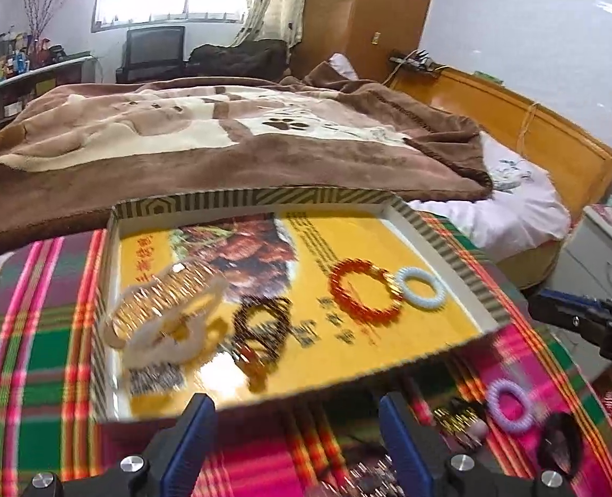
**What's the z-distance of the surface at [296, 267] from the camera?**
Approximately 0.296 metres.

**What's the z-distance of the surface at [558, 425] from the camera?**
Approximately 0.179 metres.

**What's the z-distance of the surface at [401, 351] from the camera?**
Approximately 0.238 metres.

**What's the z-distance of the surface at [390, 107] from the camera?**
Approximately 1.381 metres.

**What's the z-distance of the surface at [430, 306] from the camera?**
Approximately 0.282 metres.

**What's the z-distance of the surface at [322, 208] from the camera?**
Approximately 0.386 metres.

